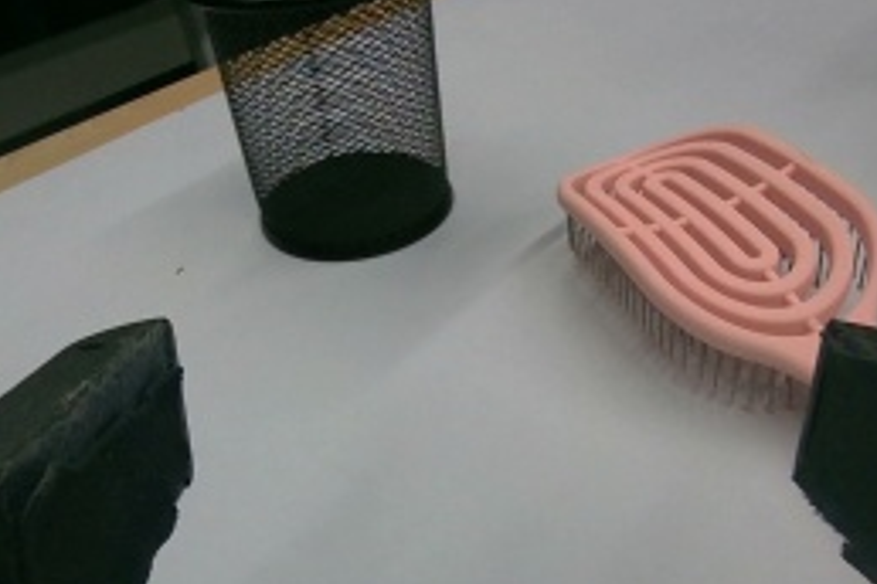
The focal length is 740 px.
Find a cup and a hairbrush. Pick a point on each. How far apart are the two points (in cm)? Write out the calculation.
Cup: pixel (334, 117), depth ~ 25.7 cm
Hairbrush: pixel (739, 249), depth ~ 21.6 cm
Gap across the image ~ 13.6 cm
Depth gap = 25.7 - 21.6 = 4.1 cm
Total distance = sqrt(gap across the image**2 + depth gap**2) = sqrt(13.6**2 + 4.1**2) = 14.2 cm
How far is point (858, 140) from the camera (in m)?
0.329
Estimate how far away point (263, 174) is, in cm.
28.0
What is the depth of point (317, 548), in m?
0.189
